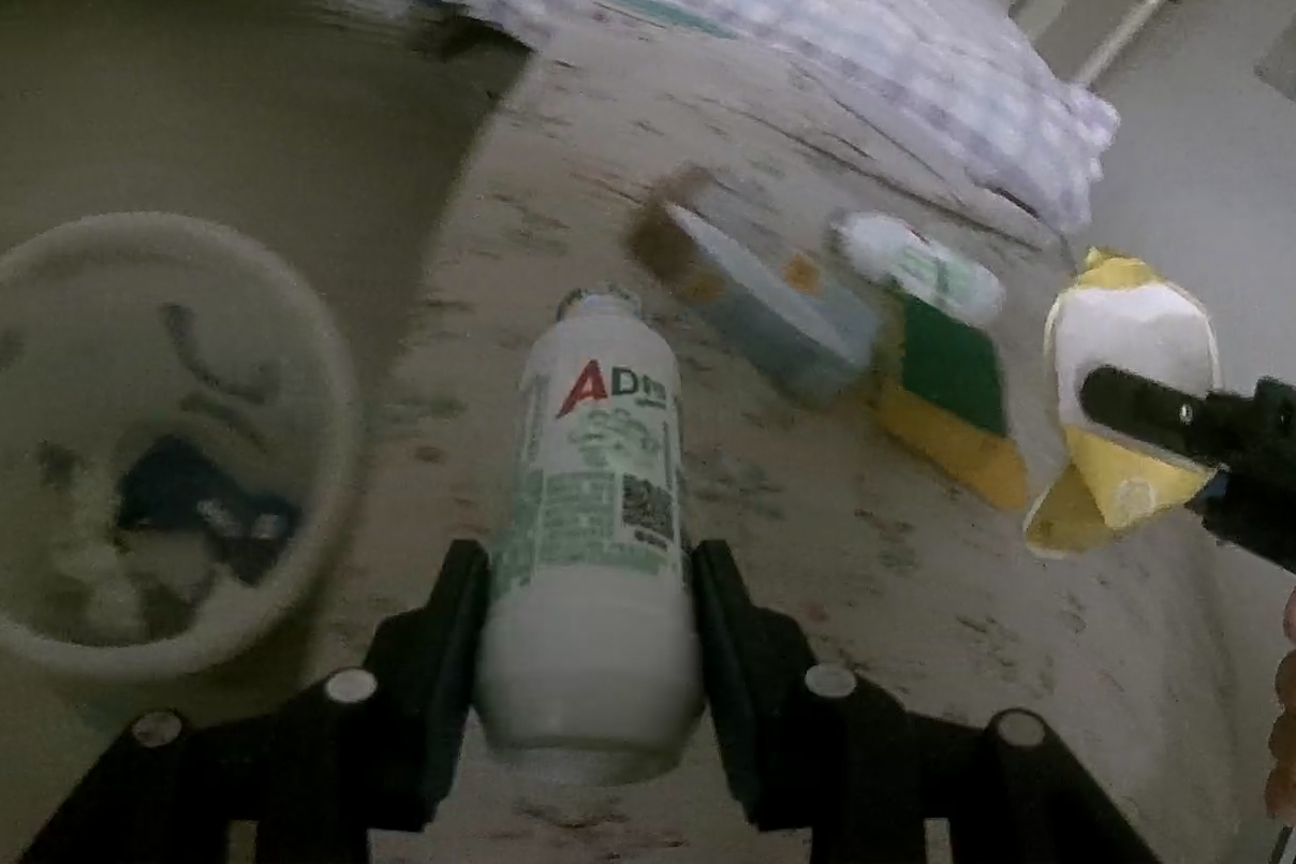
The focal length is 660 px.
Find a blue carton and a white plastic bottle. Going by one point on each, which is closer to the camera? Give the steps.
Blue carton: pixel (765, 307), depth: about 26.7 cm
White plastic bottle: pixel (599, 495), depth: about 10.9 cm
Comparison: 10.9 < 26.7
Closer to the camera: white plastic bottle
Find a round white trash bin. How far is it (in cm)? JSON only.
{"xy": [127, 441], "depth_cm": 31.4}
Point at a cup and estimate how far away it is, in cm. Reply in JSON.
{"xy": [1136, 326], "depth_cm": 16.7}
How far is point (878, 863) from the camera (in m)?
0.048
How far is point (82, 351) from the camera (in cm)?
24.3
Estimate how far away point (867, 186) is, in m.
0.425
